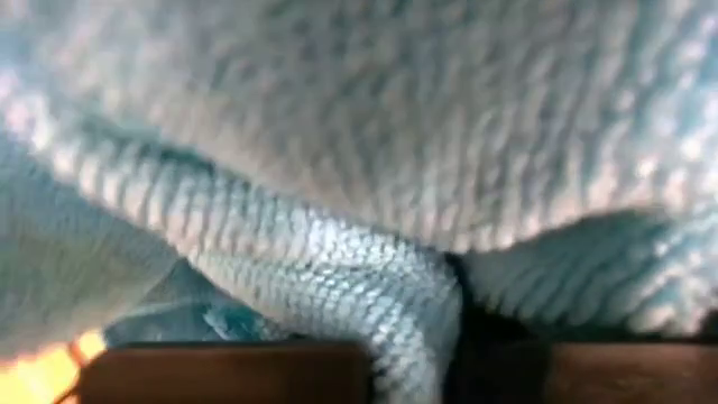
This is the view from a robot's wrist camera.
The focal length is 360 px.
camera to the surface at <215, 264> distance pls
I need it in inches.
2.3 inches.

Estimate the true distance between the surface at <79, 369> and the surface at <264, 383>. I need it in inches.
9.0 inches.

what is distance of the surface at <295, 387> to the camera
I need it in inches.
1.4 inches.

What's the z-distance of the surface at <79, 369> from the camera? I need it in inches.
7.7 inches.

